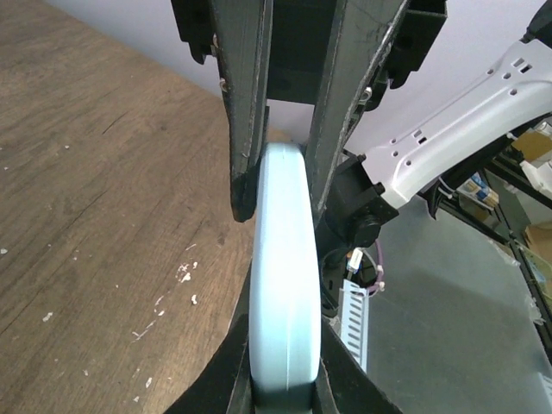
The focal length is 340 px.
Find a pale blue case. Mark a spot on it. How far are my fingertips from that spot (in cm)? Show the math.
Where the fingertips would meet: at (281, 333), depth: about 9.5 cm
Pale blue case: at (282, 285), depth: about 6.3 cm
Ahead = object depth - fingertip depth = 6.3 - 9.5 = -3.2 cm
Right of the fingertips: about 0.0 cm
Down from the fingertips: about -2.1 cm
Total distance = sqrt(ahead^2 + right^2 + down^2) = sqrt((-3.2)^2 + 0.0^2 + (-2.1)^2) = 3.8 cm
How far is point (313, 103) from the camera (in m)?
0.161
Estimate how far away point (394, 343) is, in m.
0.447
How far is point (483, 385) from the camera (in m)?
0.471
